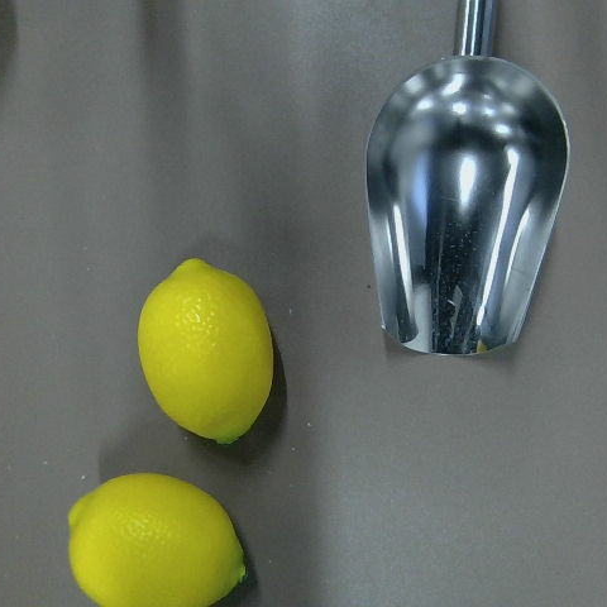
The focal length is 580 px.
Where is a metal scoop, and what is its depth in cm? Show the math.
Position in the image: (469, 144)
Edge pixels: (367, 177), (564, 177)
Apparent span = 564 - 367 = 197 px
Real span ~ 9.5 cm
Distance = focal length * real span / apparent span = 580 * 9.5 / 197 = 28.0 cm
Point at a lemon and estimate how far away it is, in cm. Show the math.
Position in the image: (205, 334)
Edge pixels: (172, 417), (240, 280)
Apparent span = sqrt((240 - 172)**2 + (417 - 280)**2) = 153 px
Real span ~ 7.4 cm
Distance = focal length * real span / apparent span = 580 * 7.4 / 153 = 28.1 cm
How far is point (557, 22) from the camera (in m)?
0.320
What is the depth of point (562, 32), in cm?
31.9
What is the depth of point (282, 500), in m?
0.330
